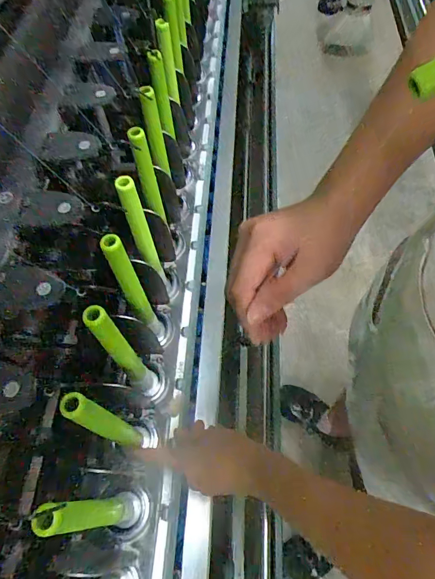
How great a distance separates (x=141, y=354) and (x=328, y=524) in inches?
11.21

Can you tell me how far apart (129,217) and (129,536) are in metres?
0.34

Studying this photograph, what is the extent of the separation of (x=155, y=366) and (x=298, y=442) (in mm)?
211

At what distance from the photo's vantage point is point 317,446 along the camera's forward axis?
0.36m

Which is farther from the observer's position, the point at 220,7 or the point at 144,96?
the point at 220,7

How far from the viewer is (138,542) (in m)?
0.41

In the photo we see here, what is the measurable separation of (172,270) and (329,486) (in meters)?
0.35

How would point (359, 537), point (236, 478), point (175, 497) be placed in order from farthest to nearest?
point (175, 497) > point (236, 478) > point (359, 537)

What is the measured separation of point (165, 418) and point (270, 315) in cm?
27.6

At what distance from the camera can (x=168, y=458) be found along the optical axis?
0.40 meters

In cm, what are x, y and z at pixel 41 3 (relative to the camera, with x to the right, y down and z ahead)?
(-17.1, -27.8, 37.2)

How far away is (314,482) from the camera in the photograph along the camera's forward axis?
0.34 m

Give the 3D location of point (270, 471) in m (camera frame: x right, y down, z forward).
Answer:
(0.051, 0.174, 0.366)

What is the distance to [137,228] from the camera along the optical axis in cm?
43.8

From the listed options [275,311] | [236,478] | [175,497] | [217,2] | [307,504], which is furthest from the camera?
[217,2]

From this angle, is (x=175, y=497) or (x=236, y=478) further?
(x=175, y=497)

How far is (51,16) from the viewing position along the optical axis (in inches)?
15.05

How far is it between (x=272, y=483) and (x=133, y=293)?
234 millimetres

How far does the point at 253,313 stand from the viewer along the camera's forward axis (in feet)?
0.83

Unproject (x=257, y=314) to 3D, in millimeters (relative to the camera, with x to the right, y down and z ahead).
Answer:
(26, 16, 252)

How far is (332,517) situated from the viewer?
1.040 feet

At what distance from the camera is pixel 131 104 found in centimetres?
44.5

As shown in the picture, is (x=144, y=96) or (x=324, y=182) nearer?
(x=324, y=182)
